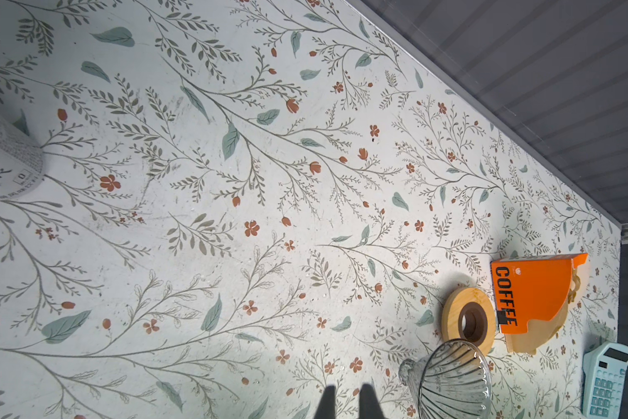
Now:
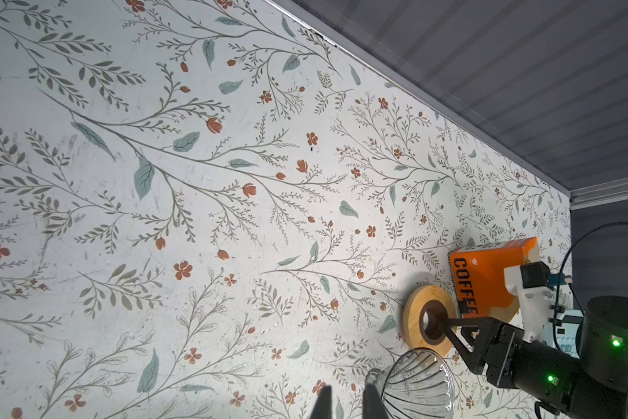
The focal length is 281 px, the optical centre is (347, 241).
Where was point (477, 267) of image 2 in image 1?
[520, 276]
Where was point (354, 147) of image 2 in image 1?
[411, 144]
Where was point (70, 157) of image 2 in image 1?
[175, 115]
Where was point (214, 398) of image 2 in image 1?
[263, 351]
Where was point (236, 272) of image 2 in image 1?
[295, 240]
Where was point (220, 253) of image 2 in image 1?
[284, 219]
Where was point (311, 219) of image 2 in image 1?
[365, 204]
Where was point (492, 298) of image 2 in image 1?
[534, 310]
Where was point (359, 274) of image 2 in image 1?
[404, 264]
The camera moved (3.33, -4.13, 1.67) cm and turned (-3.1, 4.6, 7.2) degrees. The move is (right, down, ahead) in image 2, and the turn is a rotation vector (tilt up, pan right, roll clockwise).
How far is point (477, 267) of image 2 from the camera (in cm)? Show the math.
Match in image 1: (520, 276)
Lens distortion: small
With the camera's turn undone = (520, 276) rotated by (3.1, -4.6, -7.2) degrees = (492, 240)
Disparity in y = 240 - 267 = -27 px
Pixels from centre = 240 - 241 = -1 px
Depth = (focal length * move down - pixels from centre * move ahead) / disparity = (281 * (-4.13) - (-1) * 1.67) / (-27) = (-1160.53 - (-1.67)) / (-27) = -1158.86 / (-27) = 42.9 cm
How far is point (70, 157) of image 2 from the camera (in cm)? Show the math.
Match in image 1: (175, 115)
Lens distortion: small, but non-square pixels can throw off triangulation
Depth by eye ≈ 24.7 cm
